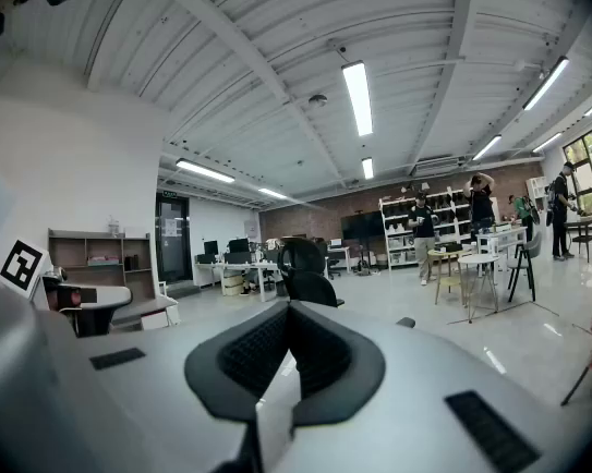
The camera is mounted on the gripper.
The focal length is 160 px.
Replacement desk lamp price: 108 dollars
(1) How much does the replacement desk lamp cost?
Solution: The replacement desk lamp costs 108 dollars.
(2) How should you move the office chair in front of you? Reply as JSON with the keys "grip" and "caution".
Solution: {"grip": "hold the backrest firmly and push slowly", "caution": "it may roll or swivel, so keep clear of desks and people"}
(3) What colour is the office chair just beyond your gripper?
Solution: Black
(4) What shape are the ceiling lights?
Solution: Long and rectangular
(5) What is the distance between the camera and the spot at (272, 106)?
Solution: about 1.7 meters
